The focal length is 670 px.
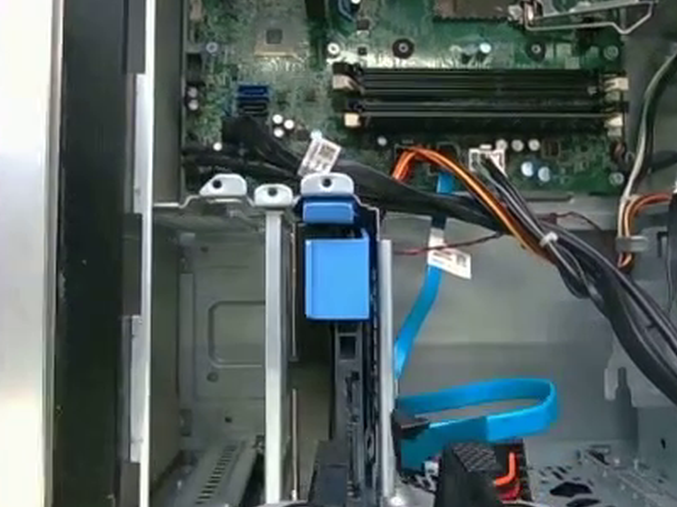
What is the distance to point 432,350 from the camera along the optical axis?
380 millimetres

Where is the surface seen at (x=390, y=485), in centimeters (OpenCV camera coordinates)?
(1.8, 7.9, 23.1)

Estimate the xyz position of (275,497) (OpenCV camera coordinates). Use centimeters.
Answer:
(-2.0, 7.9, 22.1)

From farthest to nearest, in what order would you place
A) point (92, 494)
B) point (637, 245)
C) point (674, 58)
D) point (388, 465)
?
point (674, 58), point (637, 245), point (388, 465), point (92, 494)

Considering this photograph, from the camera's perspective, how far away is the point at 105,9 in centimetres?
20.6

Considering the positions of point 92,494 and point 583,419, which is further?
point 583,419

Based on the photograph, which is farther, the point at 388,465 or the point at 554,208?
the point at 554,208

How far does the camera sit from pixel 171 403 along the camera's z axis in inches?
13.63

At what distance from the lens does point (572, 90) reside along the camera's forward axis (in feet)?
1.18

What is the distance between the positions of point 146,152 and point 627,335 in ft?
0.64

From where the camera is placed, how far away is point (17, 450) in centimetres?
37.5

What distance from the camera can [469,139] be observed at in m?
0.36

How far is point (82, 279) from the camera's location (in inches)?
8.01

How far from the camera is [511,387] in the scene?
24.8 cm

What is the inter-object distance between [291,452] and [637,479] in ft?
0.69

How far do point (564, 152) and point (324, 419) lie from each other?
0.722 ft

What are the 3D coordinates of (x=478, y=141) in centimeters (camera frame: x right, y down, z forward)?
(7.6, -6.1, 36.2)

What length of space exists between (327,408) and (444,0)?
0.24m

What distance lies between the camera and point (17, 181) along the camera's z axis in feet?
1.24

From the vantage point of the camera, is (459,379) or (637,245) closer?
(637,245)

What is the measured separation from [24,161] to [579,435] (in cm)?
35.0

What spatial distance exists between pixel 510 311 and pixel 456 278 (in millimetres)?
37

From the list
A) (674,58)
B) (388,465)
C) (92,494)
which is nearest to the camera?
(92,494)
